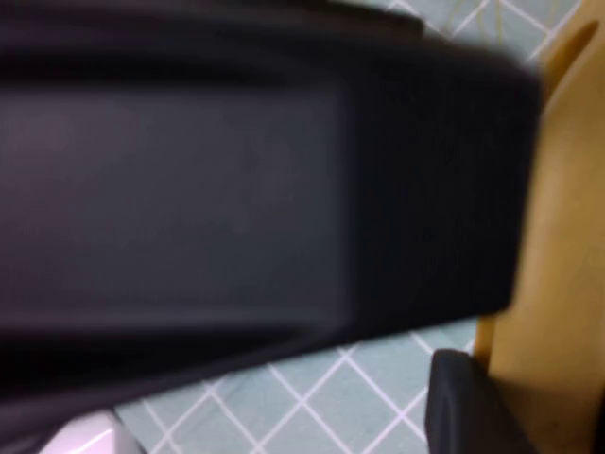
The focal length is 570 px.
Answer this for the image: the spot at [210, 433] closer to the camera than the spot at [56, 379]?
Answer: No.
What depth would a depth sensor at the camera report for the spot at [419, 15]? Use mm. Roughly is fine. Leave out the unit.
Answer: 387
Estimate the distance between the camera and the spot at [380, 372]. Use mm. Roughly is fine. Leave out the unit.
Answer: 358
